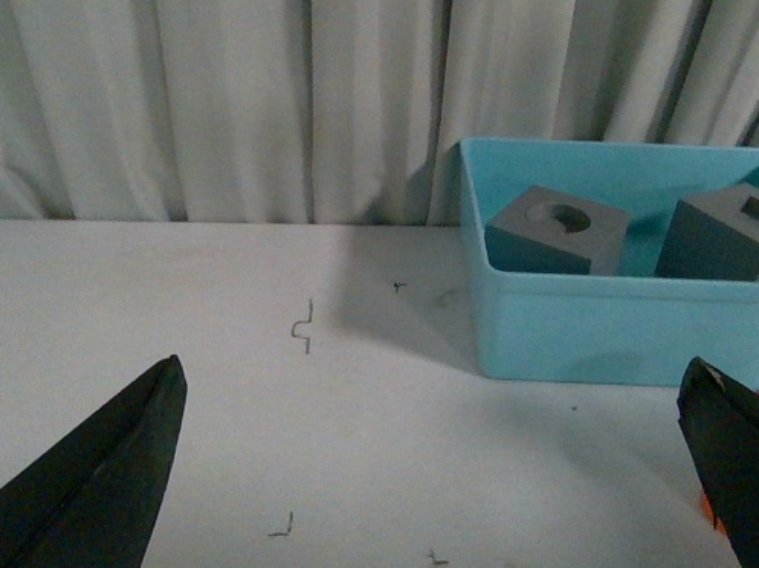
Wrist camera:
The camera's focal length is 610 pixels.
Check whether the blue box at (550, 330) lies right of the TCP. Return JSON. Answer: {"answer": true}
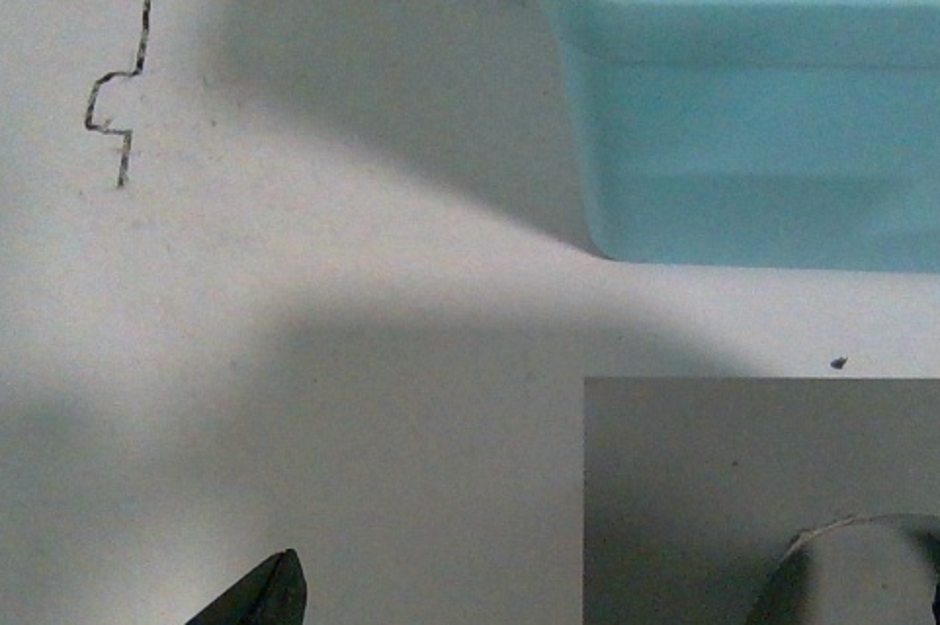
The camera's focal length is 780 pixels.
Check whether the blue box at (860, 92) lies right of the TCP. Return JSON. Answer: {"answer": true}
